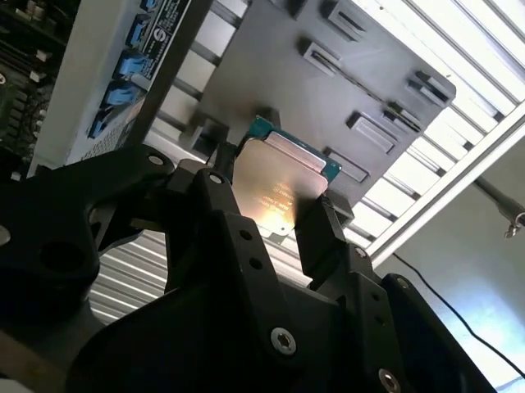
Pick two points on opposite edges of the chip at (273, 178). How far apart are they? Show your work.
True span ≈ 3.7 cm
Edges: (235, 153), (306, 199)
Apparent span = √((306 − 235)² + (199 − 153)²) = 85 px
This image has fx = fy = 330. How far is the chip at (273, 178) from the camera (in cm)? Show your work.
Depth = focal length × true span / apparent span = 330 × 3.7 / 85 = 14.4 cm
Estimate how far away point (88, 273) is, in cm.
6.1
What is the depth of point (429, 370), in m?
0.089
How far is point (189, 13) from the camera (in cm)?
27.9
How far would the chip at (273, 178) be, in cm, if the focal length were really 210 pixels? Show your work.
Depth = focal length × true span / apparent span = 210 × 3.7 / 85 = 9.1 cm
